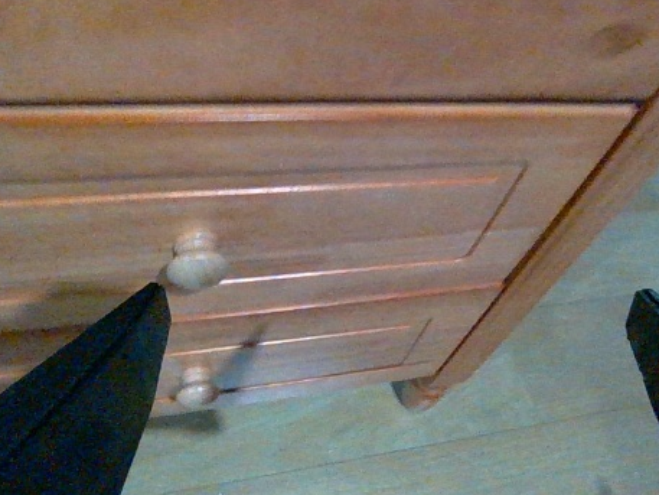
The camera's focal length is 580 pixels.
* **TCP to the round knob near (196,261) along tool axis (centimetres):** 9
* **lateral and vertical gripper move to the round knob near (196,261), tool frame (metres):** 0.06 to the left, 0.06 down
